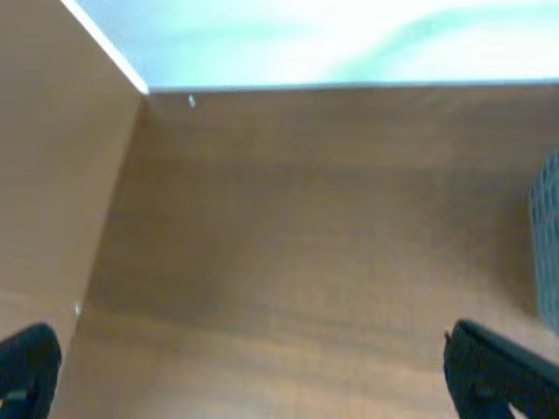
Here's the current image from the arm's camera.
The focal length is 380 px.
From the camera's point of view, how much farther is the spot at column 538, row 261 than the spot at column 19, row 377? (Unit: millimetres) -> 393 mm
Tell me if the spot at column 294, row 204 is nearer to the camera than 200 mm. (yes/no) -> no
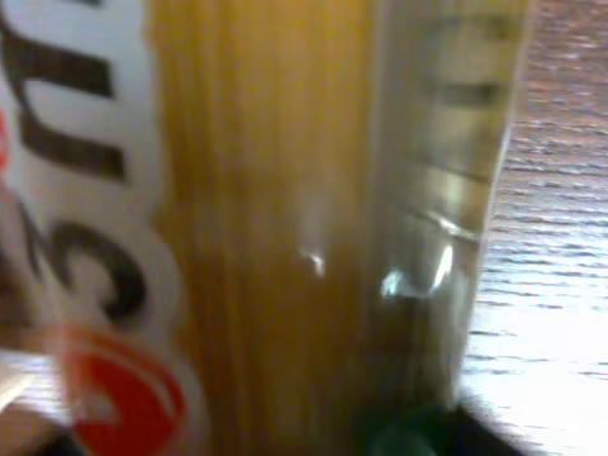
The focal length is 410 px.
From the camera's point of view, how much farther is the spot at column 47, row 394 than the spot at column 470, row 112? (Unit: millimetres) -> 30 mm
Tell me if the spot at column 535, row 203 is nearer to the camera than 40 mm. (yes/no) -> no
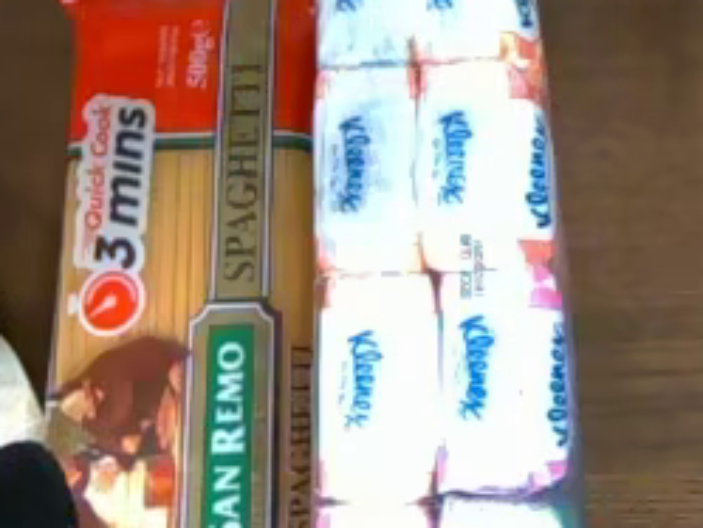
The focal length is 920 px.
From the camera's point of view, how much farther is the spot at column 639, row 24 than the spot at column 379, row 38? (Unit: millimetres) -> 51 mm
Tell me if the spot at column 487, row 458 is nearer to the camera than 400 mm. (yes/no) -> yes
